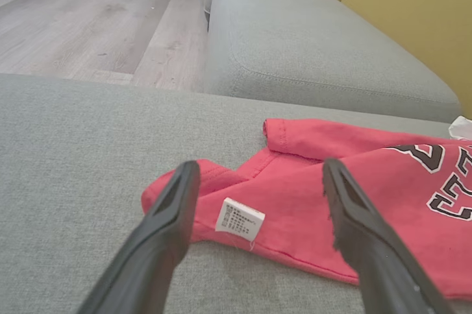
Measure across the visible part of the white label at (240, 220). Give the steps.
Real size ≈ 2.6 cm
Edge pixels: (219, 213), (260, 227)
Size in the image = √((260 − 219)² + (227 − 213)²) = 43 px
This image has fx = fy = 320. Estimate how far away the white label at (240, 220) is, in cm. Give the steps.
Distance from the camera = focal length × real size ÷ size in the image = 320 × 2.6 ÷ 43 = 19.3 cm
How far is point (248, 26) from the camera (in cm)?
75.8
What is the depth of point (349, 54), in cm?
71.4
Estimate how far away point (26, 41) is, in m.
1.229
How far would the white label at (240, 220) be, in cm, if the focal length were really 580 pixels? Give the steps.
Distance from the camera = focal length × real size ÷ size in the image = 580 × 2.6 ÷ 43 = 35.1 cm
